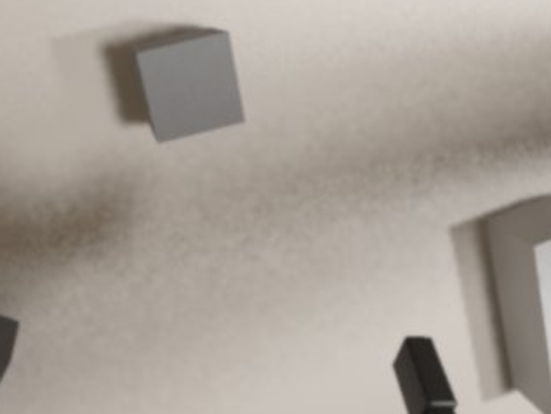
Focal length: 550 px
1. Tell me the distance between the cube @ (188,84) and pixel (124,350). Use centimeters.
15.6
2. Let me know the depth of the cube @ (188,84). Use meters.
0.218
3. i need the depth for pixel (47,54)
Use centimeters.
23.0
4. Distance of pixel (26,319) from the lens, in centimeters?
27.1
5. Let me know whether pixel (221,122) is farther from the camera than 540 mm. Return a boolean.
False
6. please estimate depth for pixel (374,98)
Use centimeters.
28.9
